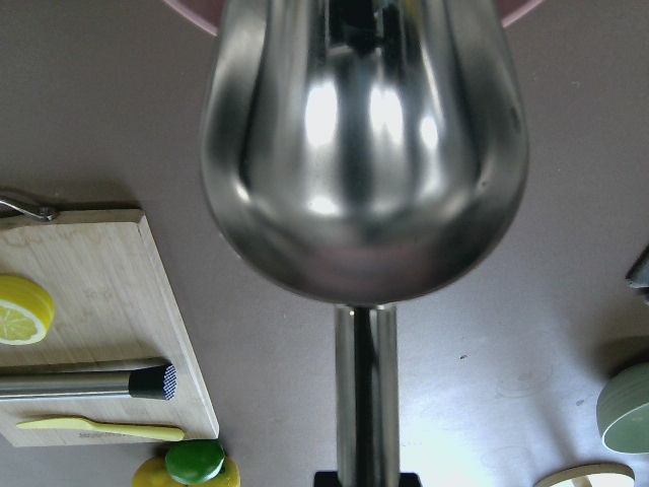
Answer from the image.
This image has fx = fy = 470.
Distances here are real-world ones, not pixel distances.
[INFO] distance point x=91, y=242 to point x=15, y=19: 149 millimetres
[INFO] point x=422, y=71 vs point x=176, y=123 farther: point x=176, y=123
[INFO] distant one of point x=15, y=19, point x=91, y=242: point x=91, y=242
